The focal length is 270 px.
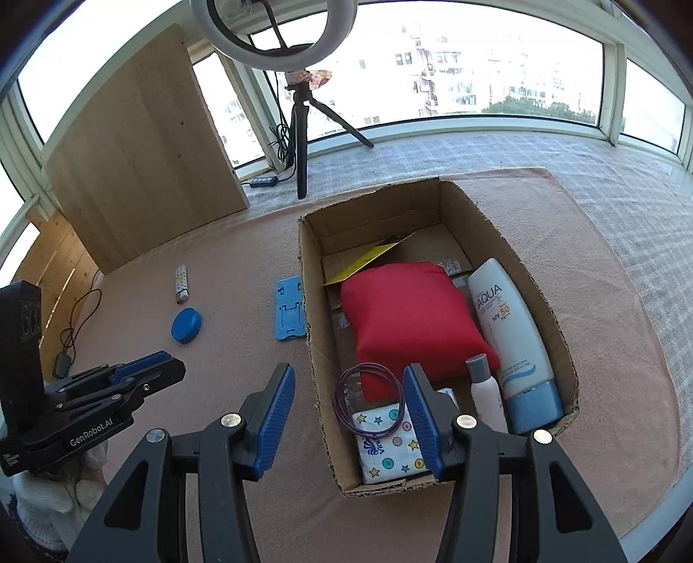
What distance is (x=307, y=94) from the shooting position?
0.332 meters

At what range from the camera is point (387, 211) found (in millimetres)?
283

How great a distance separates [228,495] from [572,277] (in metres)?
0.336

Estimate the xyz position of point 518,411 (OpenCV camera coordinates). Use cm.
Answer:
(12.1, 7.8, 15.0)

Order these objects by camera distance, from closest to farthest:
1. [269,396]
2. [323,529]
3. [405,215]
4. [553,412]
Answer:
1. [269,396]
2. [553,412]
3. [323,529]
4. [405,215]

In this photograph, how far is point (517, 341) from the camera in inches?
6.44

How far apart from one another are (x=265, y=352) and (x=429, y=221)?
0.236 meters

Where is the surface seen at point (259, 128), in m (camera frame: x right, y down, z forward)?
(-0.169, -0.328, 0.413)

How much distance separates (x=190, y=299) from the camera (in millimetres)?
348

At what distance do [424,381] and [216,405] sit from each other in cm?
23.6

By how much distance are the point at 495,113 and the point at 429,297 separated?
1.825ft

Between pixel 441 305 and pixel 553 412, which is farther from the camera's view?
pixel 441 305

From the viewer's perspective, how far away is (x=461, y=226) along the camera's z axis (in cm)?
25.7

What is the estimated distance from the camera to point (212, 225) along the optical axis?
0.454 m

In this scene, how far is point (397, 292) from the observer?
210mm

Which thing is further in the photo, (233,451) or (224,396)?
(224,396)

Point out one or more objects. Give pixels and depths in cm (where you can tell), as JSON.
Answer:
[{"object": "star-patterned tissue pack", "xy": [390, 441], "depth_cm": 16.0}, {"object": "wooden panel", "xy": [138, 164], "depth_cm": 35.2}, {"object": "black tripod", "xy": [301, 130], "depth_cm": 35.9}, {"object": "blue round lid", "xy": [186, 325], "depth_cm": 30.4}, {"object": "power strip", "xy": [263, 181], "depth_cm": 47.8}, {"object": "open cardboard box", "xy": [537, 286]}]

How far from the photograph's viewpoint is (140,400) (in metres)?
0.126
